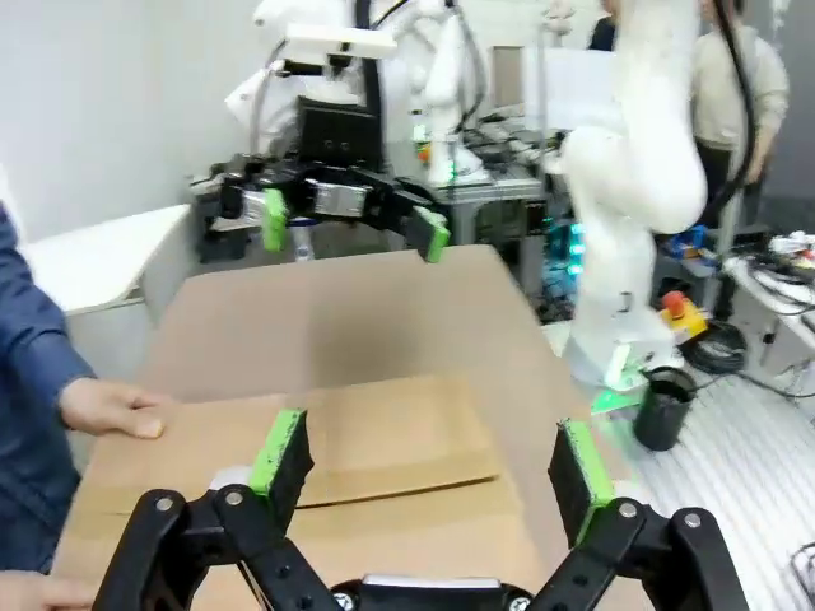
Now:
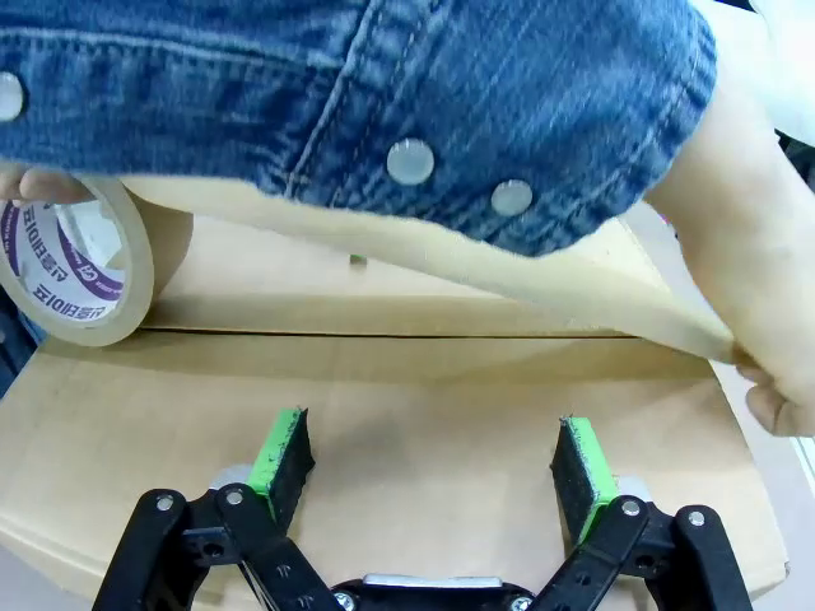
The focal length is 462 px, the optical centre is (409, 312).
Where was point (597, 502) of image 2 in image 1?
on the gripper
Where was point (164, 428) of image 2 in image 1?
hidden
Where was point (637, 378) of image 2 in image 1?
[447, 526]
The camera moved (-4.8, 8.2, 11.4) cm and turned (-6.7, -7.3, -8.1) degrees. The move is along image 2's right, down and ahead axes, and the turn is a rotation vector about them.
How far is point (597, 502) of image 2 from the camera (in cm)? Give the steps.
Same point in image 1: it moves with the camera, so can't triangulate
Depth by eye ≈ 9.6 cm
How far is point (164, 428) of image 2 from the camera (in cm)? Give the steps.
Same point in image 1: hidden, so can't triangulate
Depth by eye ≈ 15.1 cm
